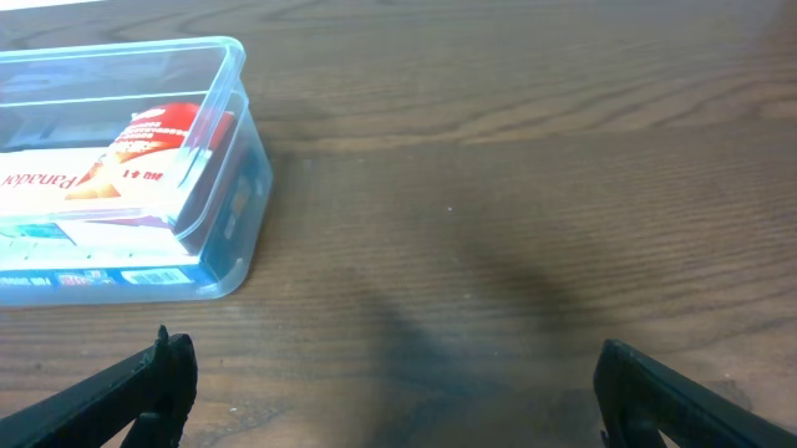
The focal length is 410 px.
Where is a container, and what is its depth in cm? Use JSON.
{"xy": [151, 243], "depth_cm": 21.3}
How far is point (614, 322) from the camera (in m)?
0.211
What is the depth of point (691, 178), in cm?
26.6
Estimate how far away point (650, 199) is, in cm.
25.8
